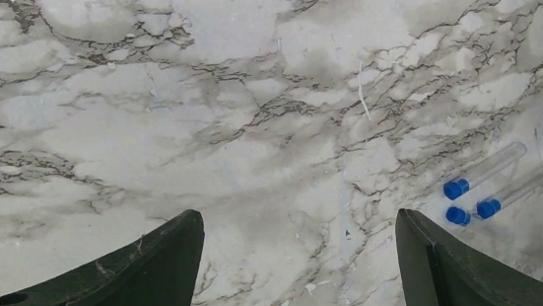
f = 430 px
From the lens, the blue cap at (x=455, y=189) is about 329 mm away.
Measured sideways from the fingers, the position of the blue cap at (x=455, y=189) is 111 mm to the right.
